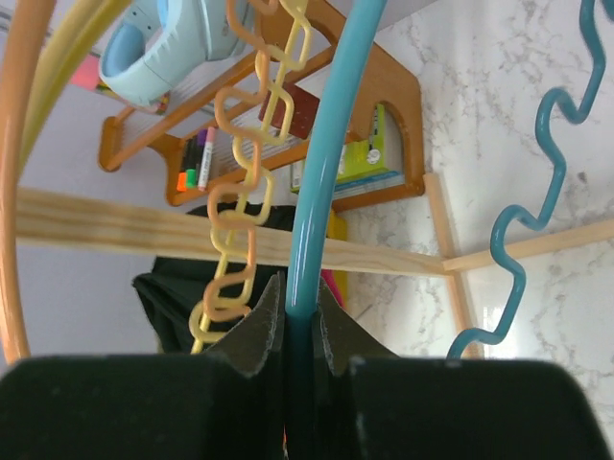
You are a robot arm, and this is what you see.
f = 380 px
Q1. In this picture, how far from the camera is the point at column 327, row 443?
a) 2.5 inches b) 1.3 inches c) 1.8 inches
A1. a

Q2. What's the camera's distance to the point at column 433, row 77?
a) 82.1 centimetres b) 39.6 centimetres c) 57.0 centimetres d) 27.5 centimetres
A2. c

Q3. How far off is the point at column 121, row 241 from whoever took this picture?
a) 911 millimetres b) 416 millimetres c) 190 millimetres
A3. c

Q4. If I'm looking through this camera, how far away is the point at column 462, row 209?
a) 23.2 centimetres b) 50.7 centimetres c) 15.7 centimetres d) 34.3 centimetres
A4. b

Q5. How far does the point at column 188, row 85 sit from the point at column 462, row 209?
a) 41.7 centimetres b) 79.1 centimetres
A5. a

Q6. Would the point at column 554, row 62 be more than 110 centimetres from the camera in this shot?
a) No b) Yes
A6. a

